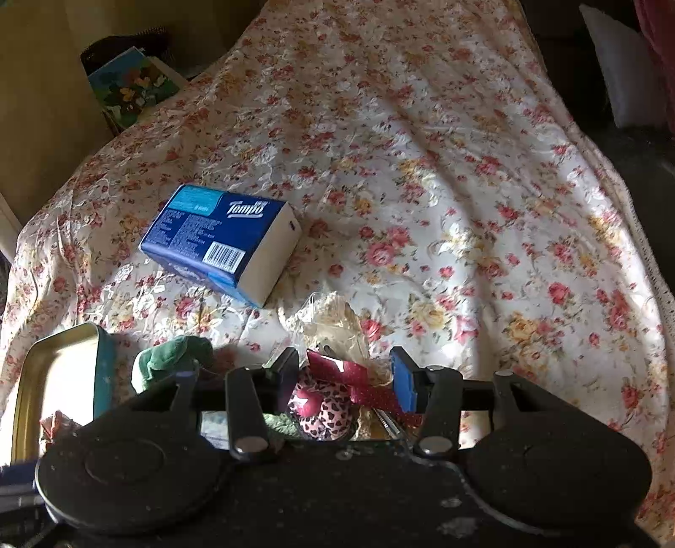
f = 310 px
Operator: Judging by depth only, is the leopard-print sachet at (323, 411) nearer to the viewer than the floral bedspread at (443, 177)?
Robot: Yes.
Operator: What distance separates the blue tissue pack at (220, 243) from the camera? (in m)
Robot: 0.263 m or so.
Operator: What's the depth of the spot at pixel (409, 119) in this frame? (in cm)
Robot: Somewhere near 45.2 cm.
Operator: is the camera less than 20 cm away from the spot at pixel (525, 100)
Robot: No.
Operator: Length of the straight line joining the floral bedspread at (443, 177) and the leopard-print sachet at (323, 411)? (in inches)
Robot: Estimated: 11.8 in.
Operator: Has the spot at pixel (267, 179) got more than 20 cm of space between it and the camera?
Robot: Yes.
